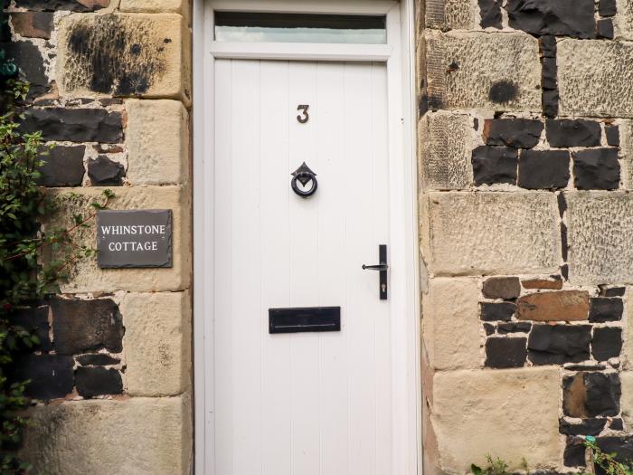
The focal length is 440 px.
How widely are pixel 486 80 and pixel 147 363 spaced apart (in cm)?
212

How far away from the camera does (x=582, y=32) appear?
222 cm

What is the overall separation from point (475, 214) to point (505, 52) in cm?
83

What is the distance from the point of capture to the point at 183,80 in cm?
211

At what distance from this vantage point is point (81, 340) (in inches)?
80.1

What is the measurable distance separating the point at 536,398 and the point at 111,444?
2018 millimetres

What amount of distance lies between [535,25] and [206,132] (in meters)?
1.75

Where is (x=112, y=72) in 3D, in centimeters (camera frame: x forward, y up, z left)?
(207, 78, 96)

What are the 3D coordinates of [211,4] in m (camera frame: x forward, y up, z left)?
(2.32, 1.22, 0.55)

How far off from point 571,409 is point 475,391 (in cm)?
50

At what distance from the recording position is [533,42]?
220 cm

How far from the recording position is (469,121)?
217cm

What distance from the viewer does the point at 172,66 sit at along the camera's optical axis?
6.80 ft

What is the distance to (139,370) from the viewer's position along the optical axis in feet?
6.68

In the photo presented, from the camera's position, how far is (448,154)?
2.15 metres

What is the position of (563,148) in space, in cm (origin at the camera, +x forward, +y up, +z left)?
(219, 44, -123)

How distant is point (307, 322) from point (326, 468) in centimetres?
78

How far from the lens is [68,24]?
2.07 meters
